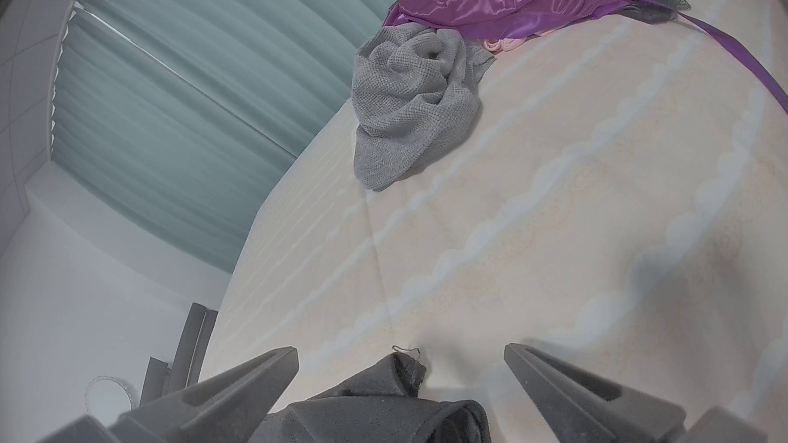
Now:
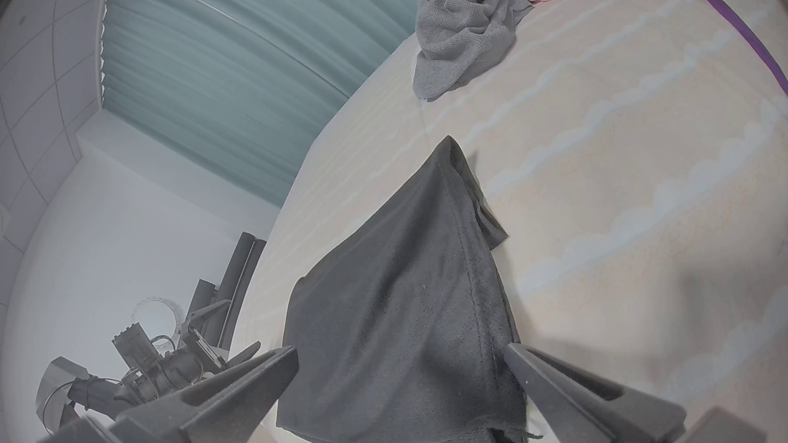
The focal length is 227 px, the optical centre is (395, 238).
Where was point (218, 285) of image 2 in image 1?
[170, 363]
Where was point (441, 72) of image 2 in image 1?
[387, 154]
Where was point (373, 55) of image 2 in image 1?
[318, 113]
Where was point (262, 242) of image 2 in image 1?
[214, 313]
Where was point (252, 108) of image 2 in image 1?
[196, 170]
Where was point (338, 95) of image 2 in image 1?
[285, 156]
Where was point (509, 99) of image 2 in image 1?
[491, 213]
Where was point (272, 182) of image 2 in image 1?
[220, 246]
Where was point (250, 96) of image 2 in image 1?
[194, 157]
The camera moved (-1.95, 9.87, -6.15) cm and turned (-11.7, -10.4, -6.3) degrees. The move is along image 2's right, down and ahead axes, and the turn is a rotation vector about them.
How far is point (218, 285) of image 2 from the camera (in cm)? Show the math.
Same point in image 1: (170, 363)
Lens distortion: too large to triangulate
Estimated depth ≈ 187.4 cm
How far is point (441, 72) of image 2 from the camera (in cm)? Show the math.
Same point in image 1: (387, 154)
Lens distortion: too large to triangulate
Estimated depth ≈ 26.9 cm
